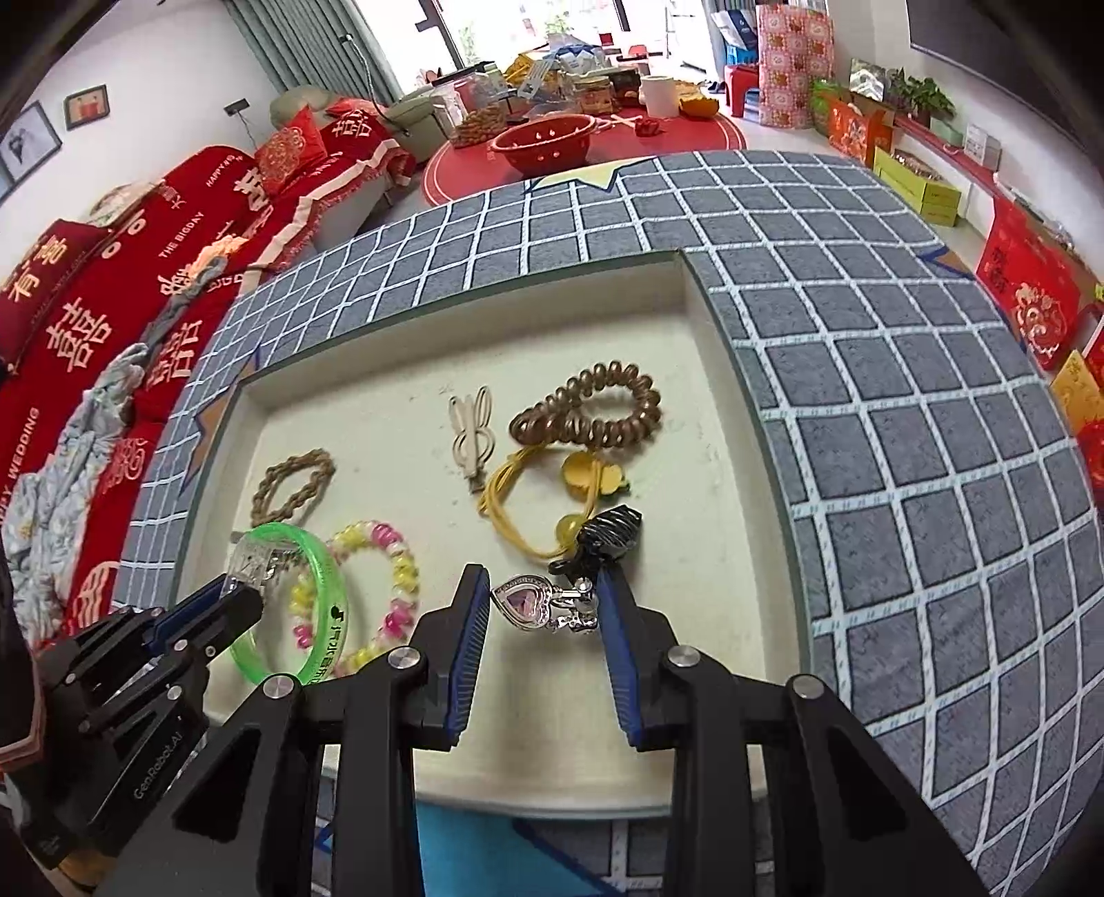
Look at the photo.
<question>Using depth, how far is the shallow cream tray @ 542,746 from the brown bead coil @ 557,419?
1: 8.2 cm
2: 12.1 cm</question>
<answer>2</answer>
<question>Roughly how long would you say the brown bead coil @ 557,419 is?
1: 14.3 cm
2: 9.0 cm
3: 5.6 cm</question>
<answer>3</answer>
<question>Which lies at the greater depth: the silver charm @ 530,602 or the brown bead coil @ 557,419?
1: the brown bead coil
2: the silver charm</question>
<answer>1</answer>
<question>Camera-to-shallow cream tray @ 542,746 range?
1: 24.9 cm
2: 12.2 cm</question>
<answer>2</answer>
